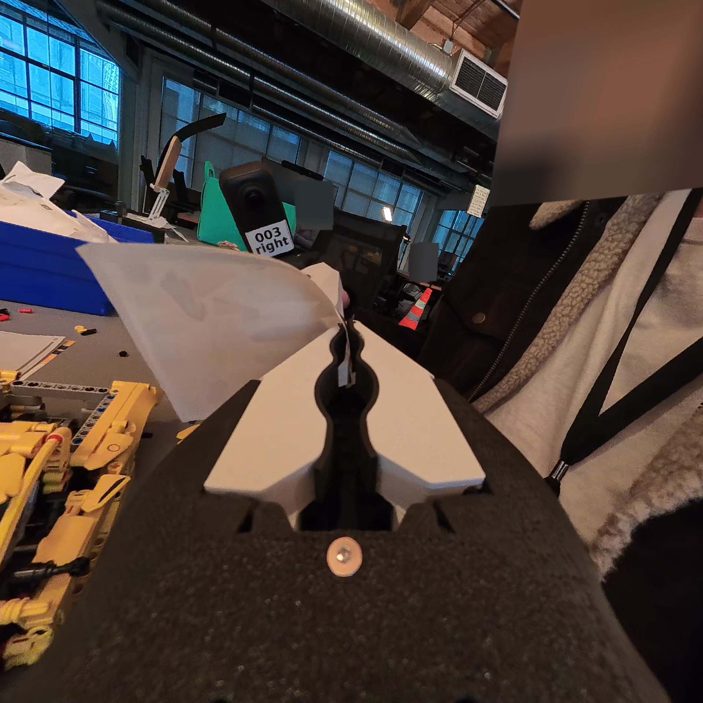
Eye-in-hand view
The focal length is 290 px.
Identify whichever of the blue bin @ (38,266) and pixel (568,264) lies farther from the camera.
The blue bin @ (38,266).
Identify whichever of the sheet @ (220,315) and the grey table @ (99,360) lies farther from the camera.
The grey table.
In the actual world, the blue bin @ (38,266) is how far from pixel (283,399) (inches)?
Around 19.0 in.
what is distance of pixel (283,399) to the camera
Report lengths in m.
Around 0.087 m.
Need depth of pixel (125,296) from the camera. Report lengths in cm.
Around 11.4 cm.
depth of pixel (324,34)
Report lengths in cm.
Around 285.1 cm.
